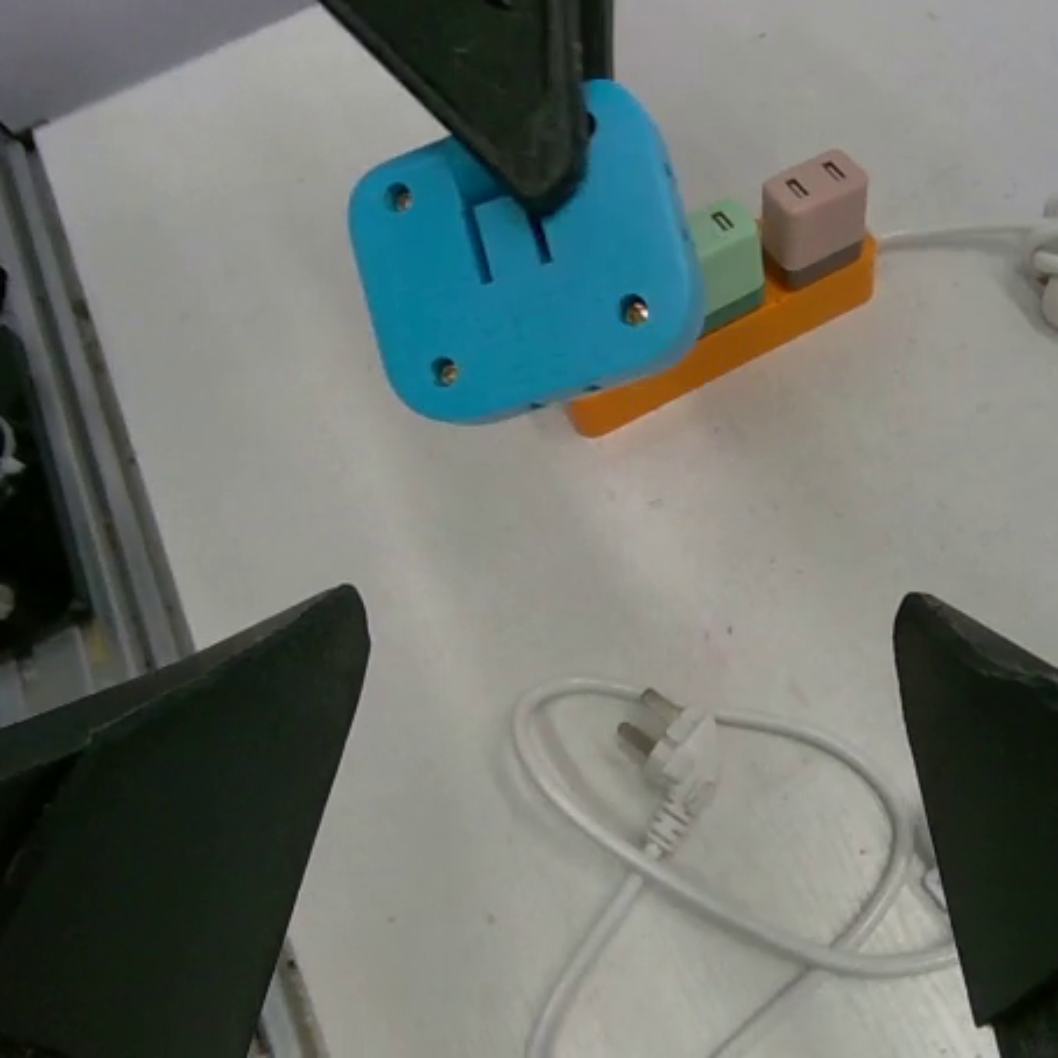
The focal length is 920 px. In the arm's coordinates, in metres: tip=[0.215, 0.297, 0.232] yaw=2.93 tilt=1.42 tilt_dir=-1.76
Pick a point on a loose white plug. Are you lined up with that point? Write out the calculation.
Loose white plug: pixel (672, 793)
Where the gripper would land if lowered vertically: (729, 851)
Error right in the picture ≈ -0.019 m
Error up in the picture ≈ 0.016 m
Picture right, in the arm's axes = (cos(yaw), sin(yaw)) = (cos(2.93), sin(2.93)) = (-0.978, 0.210)
Picture up, in the arm's axes = (-sin(yaw), cos(yaw)) = (-0.210, -0.978)
Move = error right × picture right + error up × picture up = -0.019 × (-0.978, 0.210) + 0.016 × (-0.210, -0.978) = (0.015, -0.020) m
Target = tip + move = (0.215, 0.297) + (0.015, -0.020) = (0.230, 0.277) m
Length of the move = √(0.015² + (-0.020)²) = 0.025 m
Lined up (within 0.02 m)? 0.025 ≥ 0.02, so no
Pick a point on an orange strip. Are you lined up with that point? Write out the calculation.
Orange strip: pixel (725, 341)
Where the gripper would land if lowered vertically: (729, 851)
Error right in the picture ≈ 0.006 m
Error up in the picture ≈ 0.210 m
Picture right, in the arm's axes = (cos(yaw), sin(yaw)) = (cos(2.93), sin(2.93)) = (-0.978, 0.210)
Picture up, in the arm's axes = (-sin(yaw), cos(yaw)) = (-0.210, -0.978)
Move = error right × picture right + error up × picture up = 0.006 × (-0.978, 0.210) + 0.210 × (-0.210, -0.978) = (-0.050, -0.204) m
Target = tip + move = (0.215, 0.297) + (-0.050, -0.204) = (0.165, 0.093) m
Length of the move = √((-0.050)² + (-0.204)²) = 0.210 m
Lined up (within 0.02 m)? 0.210 ≥ 0.02, so no
